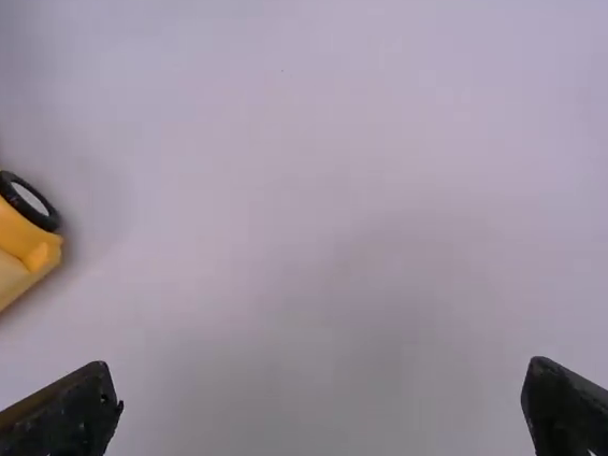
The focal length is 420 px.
- Tell me the gap between the fingertips and the car at (10, 229).
A) 5.8 cm
B) 11.2 cm
- B
